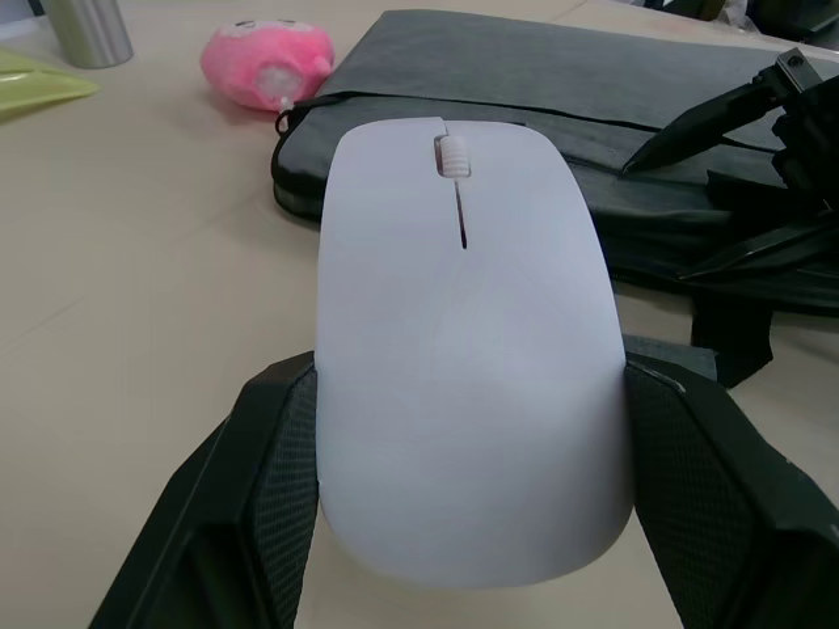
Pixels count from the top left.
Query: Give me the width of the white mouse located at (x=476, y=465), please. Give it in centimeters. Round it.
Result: Best guess: 5 centimeters.
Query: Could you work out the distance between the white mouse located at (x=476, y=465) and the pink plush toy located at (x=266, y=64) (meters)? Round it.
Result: The distance is about 0.33 meters.
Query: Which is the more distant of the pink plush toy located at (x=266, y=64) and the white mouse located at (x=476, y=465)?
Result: The pink plush toy lies farther out.
